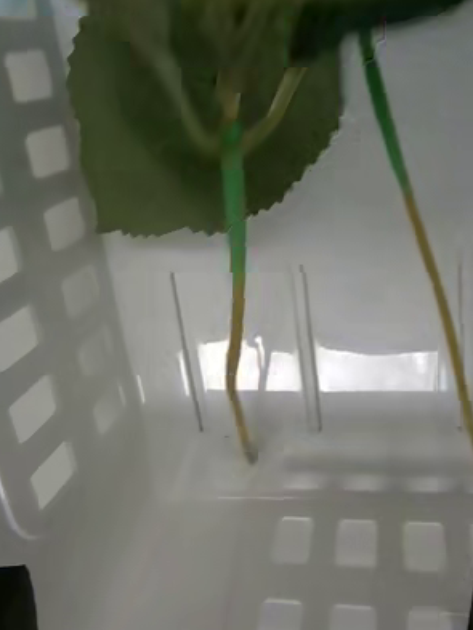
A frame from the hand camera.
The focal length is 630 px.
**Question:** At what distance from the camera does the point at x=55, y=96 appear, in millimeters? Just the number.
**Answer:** 215

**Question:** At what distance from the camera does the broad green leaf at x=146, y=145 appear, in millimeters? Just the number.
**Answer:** 196

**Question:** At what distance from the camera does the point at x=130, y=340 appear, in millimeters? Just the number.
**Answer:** 259

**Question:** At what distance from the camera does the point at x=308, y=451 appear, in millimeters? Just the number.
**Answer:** 263

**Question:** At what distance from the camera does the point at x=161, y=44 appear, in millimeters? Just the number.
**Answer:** 184

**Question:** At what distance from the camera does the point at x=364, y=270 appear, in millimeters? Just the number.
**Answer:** 227

